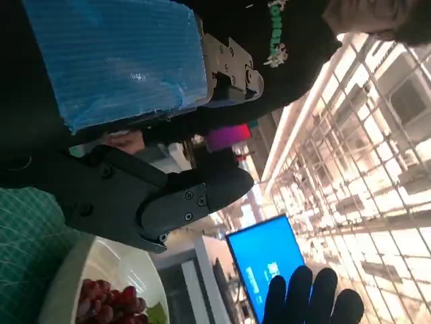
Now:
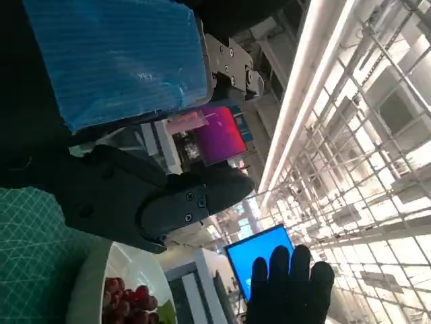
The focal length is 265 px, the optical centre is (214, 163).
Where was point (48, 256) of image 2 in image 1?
[19, 257]
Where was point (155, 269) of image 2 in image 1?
[147, 267]
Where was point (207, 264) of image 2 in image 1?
[207, 251]
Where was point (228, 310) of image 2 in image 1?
[227, 297]
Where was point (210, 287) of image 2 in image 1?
[209, 275]
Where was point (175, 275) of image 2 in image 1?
[175, 261]
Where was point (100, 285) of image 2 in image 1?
[74, 293]
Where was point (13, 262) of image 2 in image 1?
out of view
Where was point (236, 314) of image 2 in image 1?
[235, 300]
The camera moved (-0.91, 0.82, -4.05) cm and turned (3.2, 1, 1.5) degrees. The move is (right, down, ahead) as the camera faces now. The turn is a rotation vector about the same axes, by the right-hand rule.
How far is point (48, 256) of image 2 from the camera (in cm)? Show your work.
Match in image 1: (19, 257)
Lens distortion: small
With the camera's turn undone = (19, 257) rotated by (-3.2, -1, -1.5) degrees = (10, 281)
Parallax in x = 10 - 48 = -38 px
Pixels from centre = 10 - 214 = -204 px
Depth = (focal length · move right - pixels from centre · move ahead) / parallax = (265 · (-0.91) - (-204) · (-4.05)) / (-38) = (-241.15 - 826.2) / (-38) = -1067.35 / (-38) = 28.1 cm
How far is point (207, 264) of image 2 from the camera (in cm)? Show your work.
Match in image 1: (207, 251)
Lens distortion: small
With the camera's turn undone = (207, 251) rotated by (-3.2, -1, -1.5) degrees = (205, 268)
Parallax in y = 268 - 264 = 4 px, too small to triangulate
Depth ≈ 140.6 cm
